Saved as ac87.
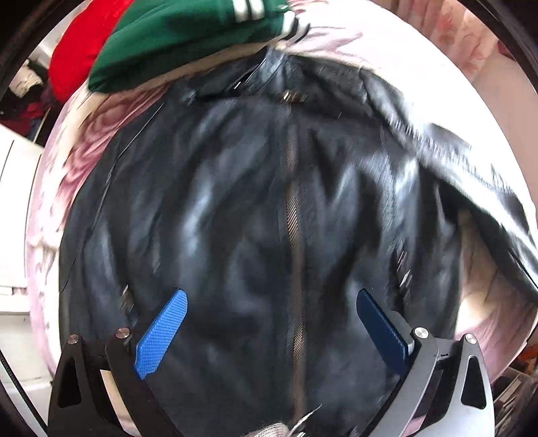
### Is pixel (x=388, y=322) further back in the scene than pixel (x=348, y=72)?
no

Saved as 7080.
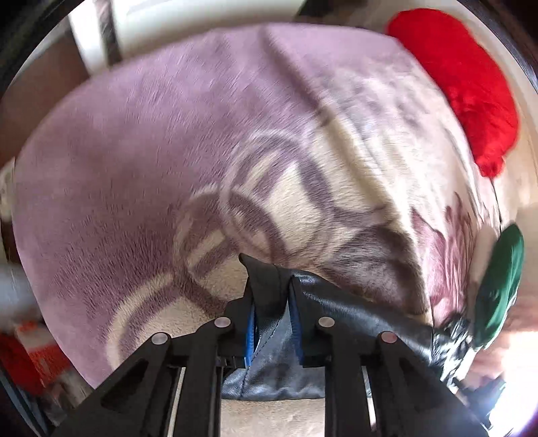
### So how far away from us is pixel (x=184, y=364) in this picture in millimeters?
57 millimetres

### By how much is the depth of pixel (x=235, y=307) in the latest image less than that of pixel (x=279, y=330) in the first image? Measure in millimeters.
67 millimetres

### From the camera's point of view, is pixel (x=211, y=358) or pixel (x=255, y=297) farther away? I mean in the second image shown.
pixel (x=255, y=297)

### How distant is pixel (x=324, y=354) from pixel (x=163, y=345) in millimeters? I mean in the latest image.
55 millimetres

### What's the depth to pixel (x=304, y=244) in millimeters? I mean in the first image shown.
164 millimetres

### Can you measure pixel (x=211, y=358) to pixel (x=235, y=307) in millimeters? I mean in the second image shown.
30 millimetres

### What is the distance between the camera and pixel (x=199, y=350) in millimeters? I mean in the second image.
55 millimetres

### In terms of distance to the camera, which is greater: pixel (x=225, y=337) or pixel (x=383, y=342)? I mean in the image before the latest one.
pixel (x=225, y=337)

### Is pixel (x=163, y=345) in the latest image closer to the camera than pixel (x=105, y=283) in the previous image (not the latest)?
yes

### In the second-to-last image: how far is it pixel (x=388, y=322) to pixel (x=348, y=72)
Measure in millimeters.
273 millimetres

